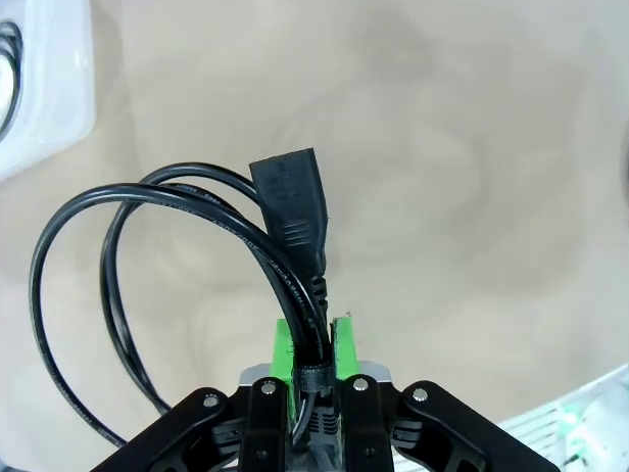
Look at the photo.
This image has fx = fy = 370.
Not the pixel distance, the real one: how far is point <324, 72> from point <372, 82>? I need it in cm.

about 3.9 cm

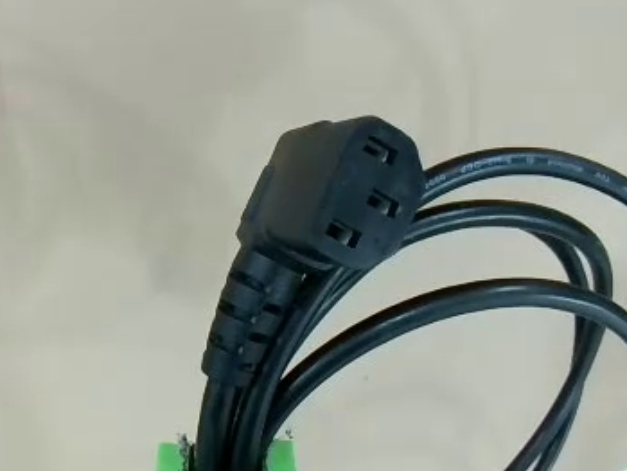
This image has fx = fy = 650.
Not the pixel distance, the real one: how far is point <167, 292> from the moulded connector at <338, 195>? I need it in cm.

about 21.5 cm

